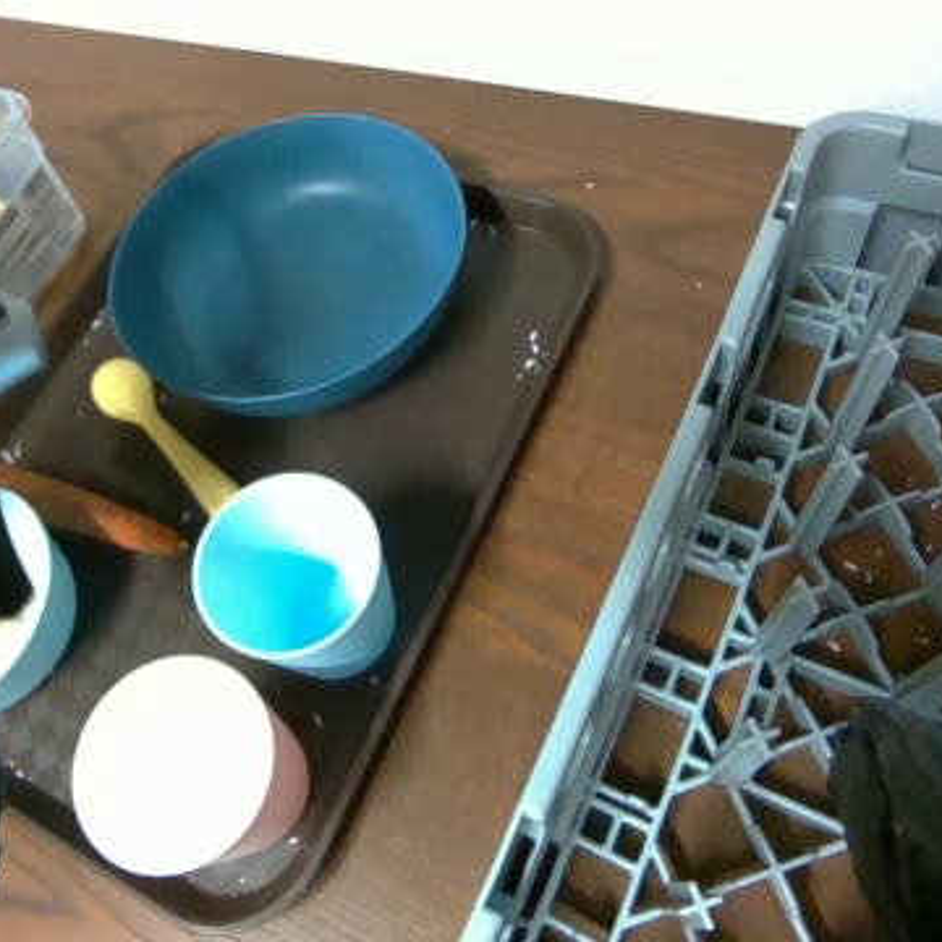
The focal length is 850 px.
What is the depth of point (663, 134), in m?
0.509
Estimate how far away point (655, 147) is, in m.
0.506
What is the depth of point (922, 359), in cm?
40.1
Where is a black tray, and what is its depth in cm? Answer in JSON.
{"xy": [422, 443], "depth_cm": 44.4}
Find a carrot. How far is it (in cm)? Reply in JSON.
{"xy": [79, 511], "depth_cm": 44.9}
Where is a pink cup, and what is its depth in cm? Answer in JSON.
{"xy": [189, 770], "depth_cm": 30.8}
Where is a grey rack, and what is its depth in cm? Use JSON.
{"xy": [940, 535], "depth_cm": 36.3}
